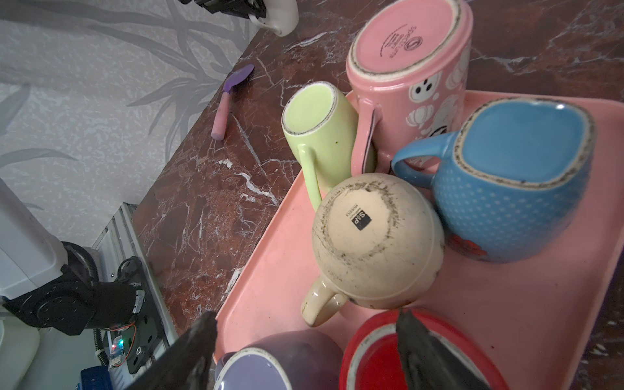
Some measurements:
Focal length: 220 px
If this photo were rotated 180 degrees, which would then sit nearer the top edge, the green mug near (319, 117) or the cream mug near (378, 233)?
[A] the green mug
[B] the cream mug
[B] the cream mug
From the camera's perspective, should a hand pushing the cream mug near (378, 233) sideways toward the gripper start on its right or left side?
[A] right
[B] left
[A] right
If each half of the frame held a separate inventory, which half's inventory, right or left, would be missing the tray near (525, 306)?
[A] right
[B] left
[B] left
